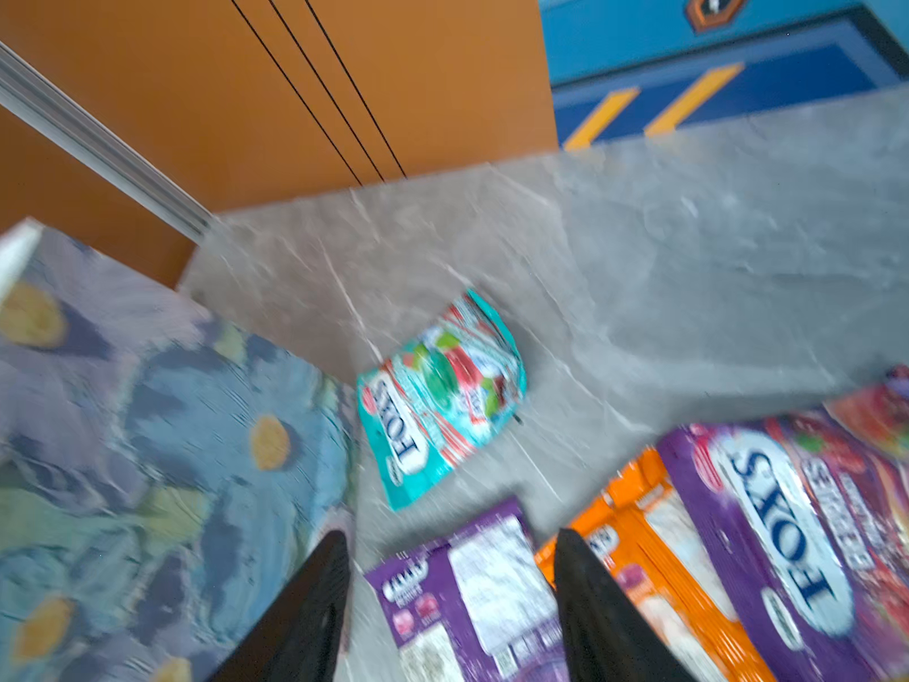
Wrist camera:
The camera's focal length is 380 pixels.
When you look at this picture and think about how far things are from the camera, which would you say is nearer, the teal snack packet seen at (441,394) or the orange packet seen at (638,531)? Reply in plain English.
Out of the teal snack packet seen at (441,394) and the orange packet seen at (638,531), closest to the camera is the orange packet.
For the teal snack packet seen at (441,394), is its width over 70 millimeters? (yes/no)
yes
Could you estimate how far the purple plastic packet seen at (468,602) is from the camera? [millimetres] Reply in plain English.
The estimated depth of the purple plastic packet seen at (468,602) from the camera is 270 millimeters.
